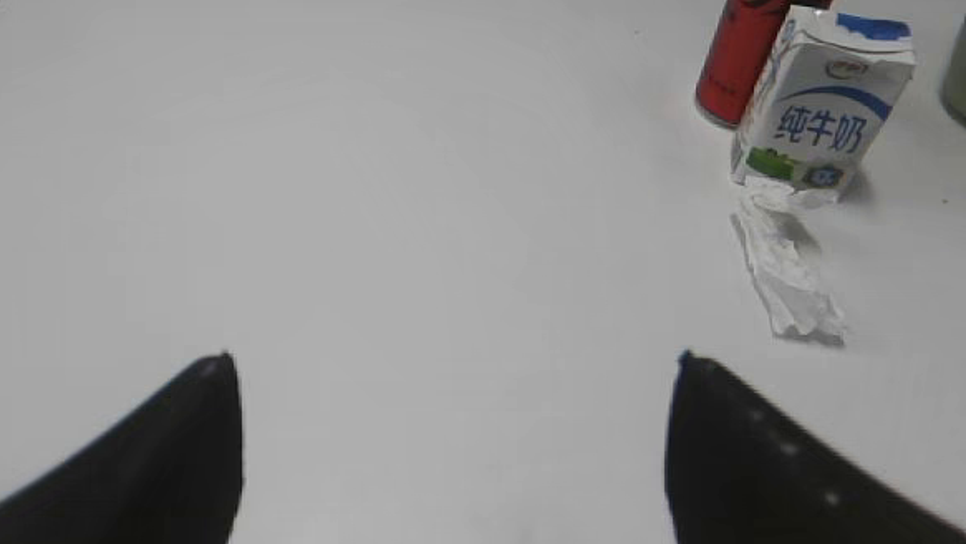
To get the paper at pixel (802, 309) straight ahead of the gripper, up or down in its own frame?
down
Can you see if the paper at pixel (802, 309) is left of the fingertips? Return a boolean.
false
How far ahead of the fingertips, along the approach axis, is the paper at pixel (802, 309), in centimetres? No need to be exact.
roughly 28 cm
